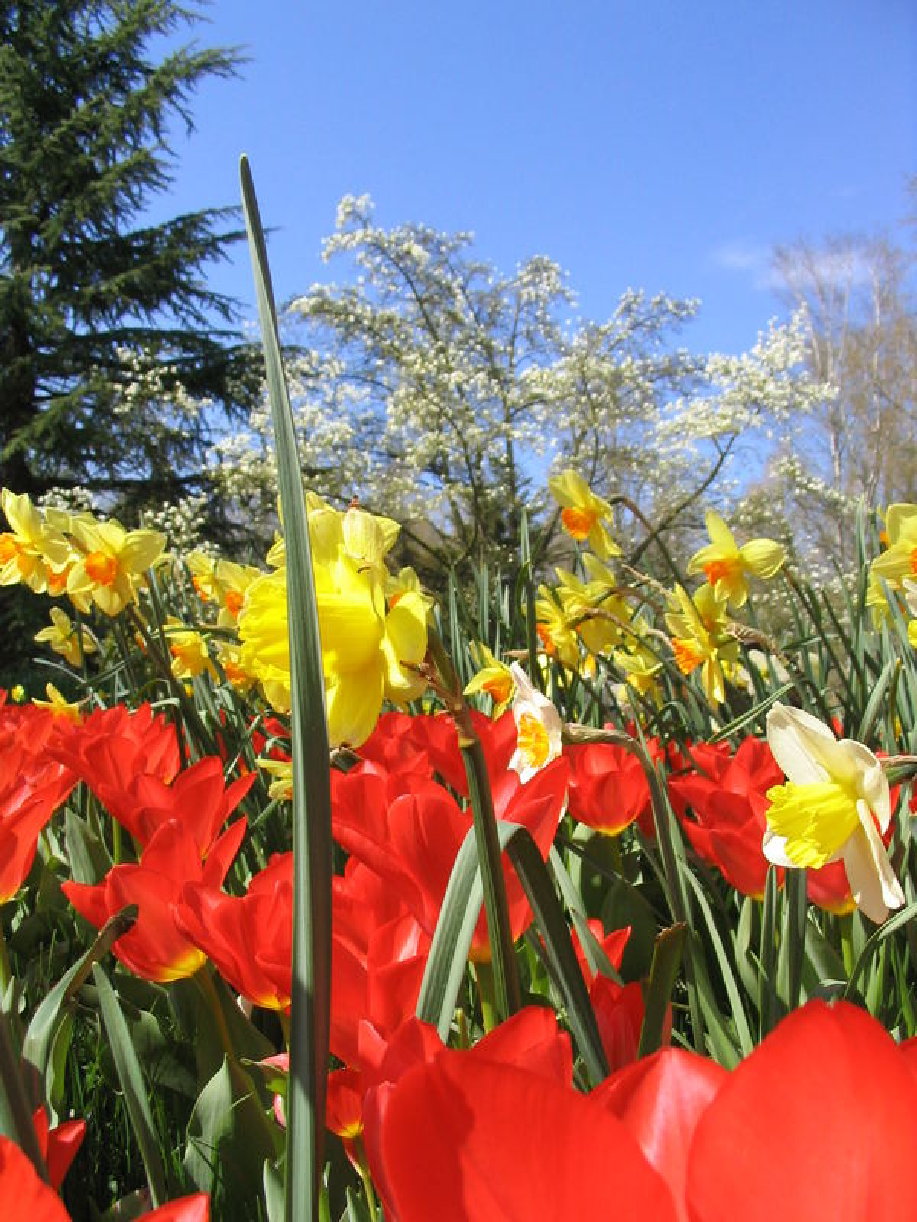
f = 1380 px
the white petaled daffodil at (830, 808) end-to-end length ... 0.097 metres.
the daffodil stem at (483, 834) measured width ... 0.007 metres.
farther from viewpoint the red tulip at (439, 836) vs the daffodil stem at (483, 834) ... The red tulip.
